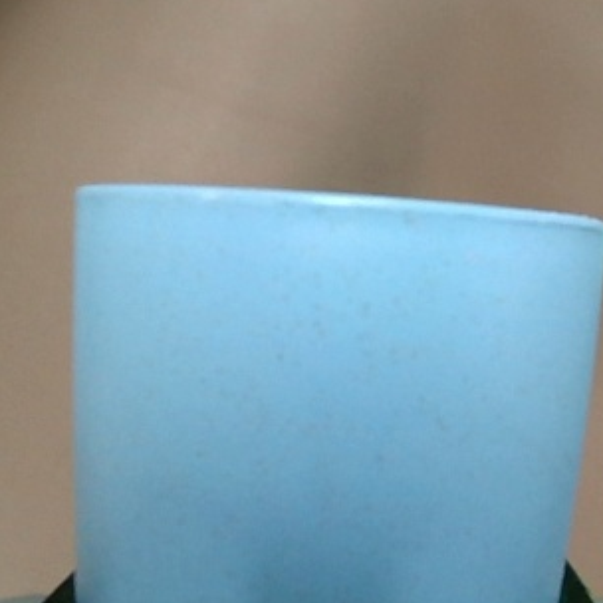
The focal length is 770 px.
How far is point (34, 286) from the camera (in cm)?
59.4
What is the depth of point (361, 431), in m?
0.085
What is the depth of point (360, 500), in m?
0.086
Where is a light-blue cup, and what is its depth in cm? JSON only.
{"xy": [332, 387], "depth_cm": 8.4}
